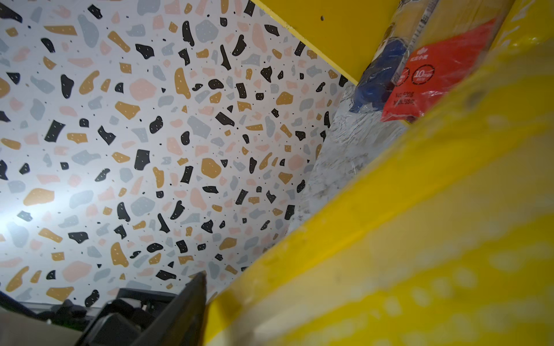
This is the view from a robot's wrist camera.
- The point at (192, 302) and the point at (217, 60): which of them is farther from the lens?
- the point at (217, 60)
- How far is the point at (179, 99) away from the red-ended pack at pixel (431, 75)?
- 56.8 centimetres
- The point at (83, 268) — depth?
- 54.8 centimetres
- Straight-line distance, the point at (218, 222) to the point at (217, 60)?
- 47.2 centimetres
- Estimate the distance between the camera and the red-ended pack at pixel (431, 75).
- 20.4 centimetres
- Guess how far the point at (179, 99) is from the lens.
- 55.4 centimetres
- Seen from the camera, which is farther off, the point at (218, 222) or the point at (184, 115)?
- the point at (218, 222)
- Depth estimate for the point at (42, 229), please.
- 50.4 centimetres
